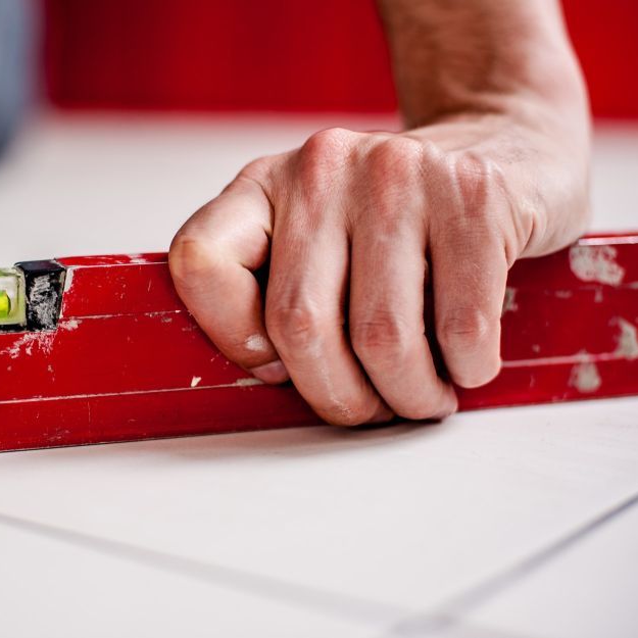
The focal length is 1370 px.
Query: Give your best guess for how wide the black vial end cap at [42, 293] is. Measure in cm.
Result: About 1.1 centimeters.
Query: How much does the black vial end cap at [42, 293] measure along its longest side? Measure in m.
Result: 0.021 meters end to end.
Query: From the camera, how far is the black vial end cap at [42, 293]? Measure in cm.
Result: Close to 42.4 centimeters.
